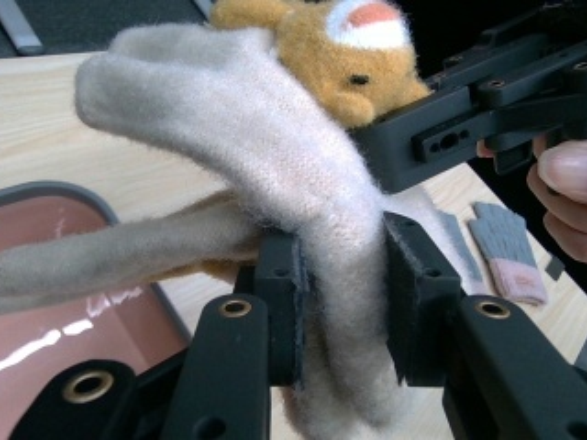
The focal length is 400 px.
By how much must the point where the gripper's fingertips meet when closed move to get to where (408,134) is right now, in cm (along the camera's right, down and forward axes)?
(2.2, -3.3, 0.6)

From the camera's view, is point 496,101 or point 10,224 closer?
point 496,101

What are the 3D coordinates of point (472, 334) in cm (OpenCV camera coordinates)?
(2.8, 1.8, 6.1)

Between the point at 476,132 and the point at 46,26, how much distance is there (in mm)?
1555

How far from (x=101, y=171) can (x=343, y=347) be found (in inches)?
13.68

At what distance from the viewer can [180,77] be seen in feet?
0.350

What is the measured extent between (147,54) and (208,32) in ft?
0.065

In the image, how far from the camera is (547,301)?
517 millimetres

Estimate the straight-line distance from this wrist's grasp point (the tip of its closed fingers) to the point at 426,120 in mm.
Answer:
47

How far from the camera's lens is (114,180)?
370mm

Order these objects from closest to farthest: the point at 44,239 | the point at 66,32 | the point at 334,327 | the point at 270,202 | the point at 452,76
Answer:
1. the point at 334,327
2. the point at 270,202
3. the point at 452,76
4. the point at 44,239
5. the point at 66,32

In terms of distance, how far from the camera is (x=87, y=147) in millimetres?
378

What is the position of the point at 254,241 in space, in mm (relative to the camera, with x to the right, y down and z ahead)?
(-12, 6, 120)

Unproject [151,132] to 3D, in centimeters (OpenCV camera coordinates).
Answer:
(-3.8, -2.4, 10.9)

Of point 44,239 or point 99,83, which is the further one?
point 44,239

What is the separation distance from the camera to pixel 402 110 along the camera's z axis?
120 mm

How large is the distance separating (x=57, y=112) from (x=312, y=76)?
36.2cm

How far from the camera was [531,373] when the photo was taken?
0.051 m

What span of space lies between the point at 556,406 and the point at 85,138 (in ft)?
1.373

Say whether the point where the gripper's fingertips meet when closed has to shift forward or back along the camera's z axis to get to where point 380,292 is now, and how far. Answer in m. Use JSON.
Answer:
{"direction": "back", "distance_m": 0.024}

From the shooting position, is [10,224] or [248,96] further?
[10,224]

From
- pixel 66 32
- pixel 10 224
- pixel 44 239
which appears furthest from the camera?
pixel 66 32

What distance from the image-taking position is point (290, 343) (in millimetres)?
76

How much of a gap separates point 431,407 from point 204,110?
0.364 meters

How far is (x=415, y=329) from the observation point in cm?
7.2

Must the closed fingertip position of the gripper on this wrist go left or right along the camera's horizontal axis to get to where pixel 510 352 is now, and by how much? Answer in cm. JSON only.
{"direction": "right", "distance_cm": 1.8}

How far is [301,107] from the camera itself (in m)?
0.112
